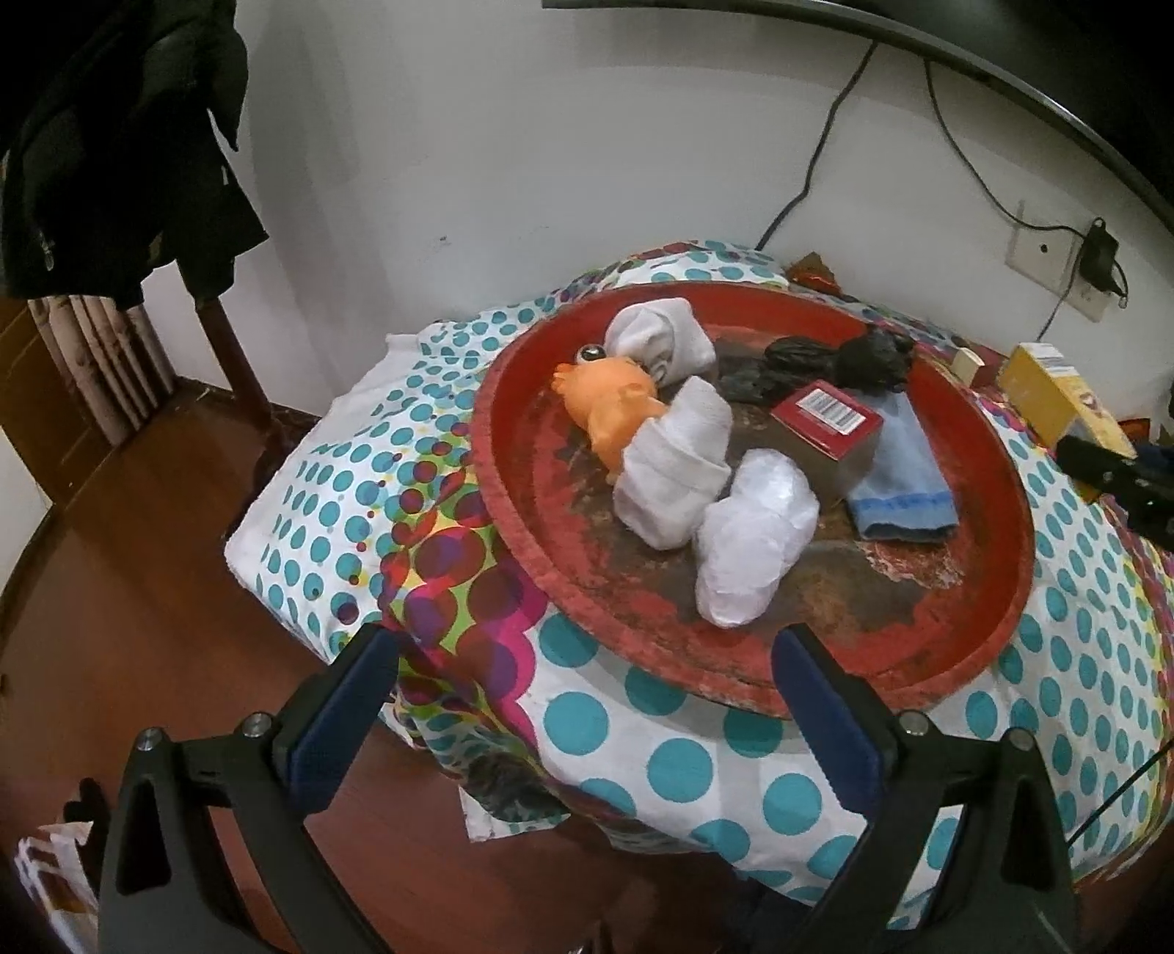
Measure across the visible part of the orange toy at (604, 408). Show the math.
Real size ~ 4.6 cm
Opposite edges: (578, 426), (651, 379)
Size in pixels = sqrt((651 - 578)**2 + (426 - 379)**2) = 87 px
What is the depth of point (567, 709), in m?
0.160
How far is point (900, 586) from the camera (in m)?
0.184
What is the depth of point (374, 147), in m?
0.486
